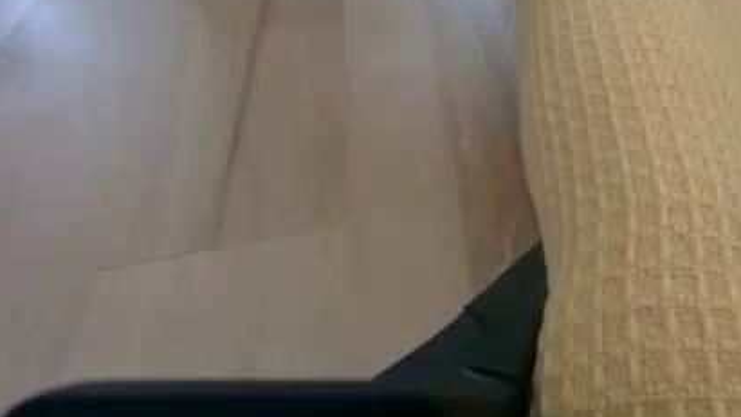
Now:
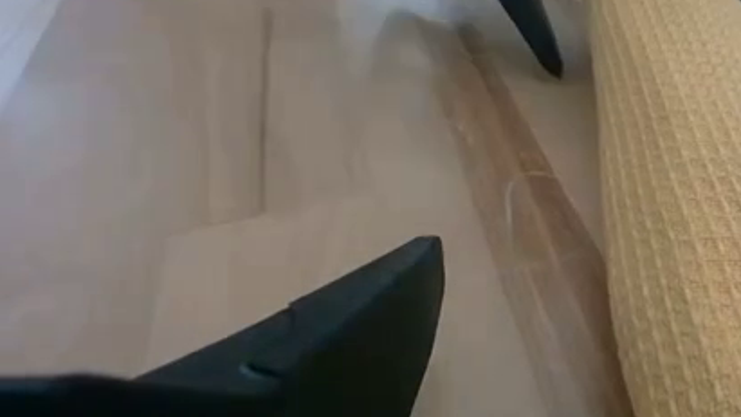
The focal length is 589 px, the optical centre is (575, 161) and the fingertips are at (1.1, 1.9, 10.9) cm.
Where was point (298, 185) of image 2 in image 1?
[266, 211]
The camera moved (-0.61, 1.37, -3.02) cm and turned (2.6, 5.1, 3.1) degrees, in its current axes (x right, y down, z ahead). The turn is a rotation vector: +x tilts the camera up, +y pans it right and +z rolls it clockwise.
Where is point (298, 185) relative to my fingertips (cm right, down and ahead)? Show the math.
In image 1: (266, 211)
Lens distortion: small
Corrected for the turn = (266, 211) rotated by (-2.6, -5.1, -3.1) degrees = (198, 261)
Disparity in x = 198 − 298 = -100 px
Pixels from centre = 198 − 575 = -377 px
Depth = (focal length × move right − pixels from centre × move ahead) / disparity = (589 × (-0.61) − (-377) × (-3.02)) / (-100) = (-359.29 − 1138.54) / (-100) = -1497.83 / (-100) = 15.0 cm
Right of the camera = (x − centre x) × depth / focal length = (298 − 575) × 15.0 / 589 = -7.1 cm
Down from the camera = (y − centre y) × depth / focal length = (185 − 161) × 15.0 / 589 = 0.6 cm
Offset = (right, down, depth) − fingertips = (-7.1, 0.6, 15.0) − (1.1, 1.9, 10.9) = (-8.2, -1.3, 4.1) cm
Would closing now pinch that exact spot? no
